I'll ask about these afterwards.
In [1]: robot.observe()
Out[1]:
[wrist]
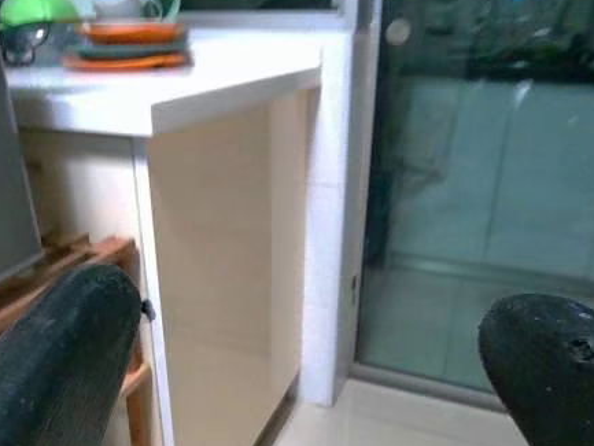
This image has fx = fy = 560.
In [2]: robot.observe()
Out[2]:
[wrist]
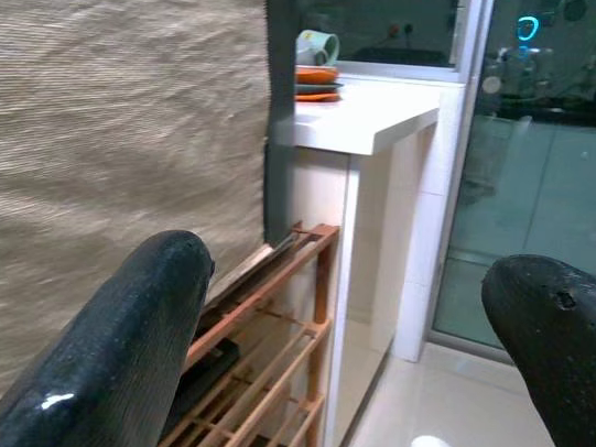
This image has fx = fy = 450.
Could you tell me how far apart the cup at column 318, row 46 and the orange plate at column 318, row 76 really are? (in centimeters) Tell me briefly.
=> ~8.1 centimeters
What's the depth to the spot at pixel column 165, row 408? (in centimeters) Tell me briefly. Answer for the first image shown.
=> Depth: 71.8 centimeters.
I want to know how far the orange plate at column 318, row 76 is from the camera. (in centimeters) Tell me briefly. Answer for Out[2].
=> Close to 97.7 centimeters.
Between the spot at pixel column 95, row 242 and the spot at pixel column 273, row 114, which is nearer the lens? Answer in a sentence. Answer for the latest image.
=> The spot at pixel column 95, row 242 is closer.
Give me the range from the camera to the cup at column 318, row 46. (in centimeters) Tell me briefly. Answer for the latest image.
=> Close to 100.4 centimeters.
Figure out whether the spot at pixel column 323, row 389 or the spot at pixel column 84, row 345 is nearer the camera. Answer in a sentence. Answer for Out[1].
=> The spot at pixel column 84, row 345 is the nearer one.
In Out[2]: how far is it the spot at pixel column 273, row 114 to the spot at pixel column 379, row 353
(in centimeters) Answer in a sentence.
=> The distance is about 76.1 centimeters.
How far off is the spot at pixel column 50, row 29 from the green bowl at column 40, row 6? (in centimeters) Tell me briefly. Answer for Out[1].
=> Around 4.3 centimeters, point to point.
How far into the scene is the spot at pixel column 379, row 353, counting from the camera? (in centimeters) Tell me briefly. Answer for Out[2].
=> Looks like 107.1 centimeters.
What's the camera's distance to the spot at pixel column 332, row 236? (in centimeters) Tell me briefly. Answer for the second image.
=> About 69.5 centimeters from the camera.
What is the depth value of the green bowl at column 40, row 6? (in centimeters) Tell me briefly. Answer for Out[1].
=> 103.1 centimeters, roughly.
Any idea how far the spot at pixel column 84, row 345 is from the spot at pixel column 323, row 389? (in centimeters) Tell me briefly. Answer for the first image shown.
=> Somewhere around 116.5 centimeters.
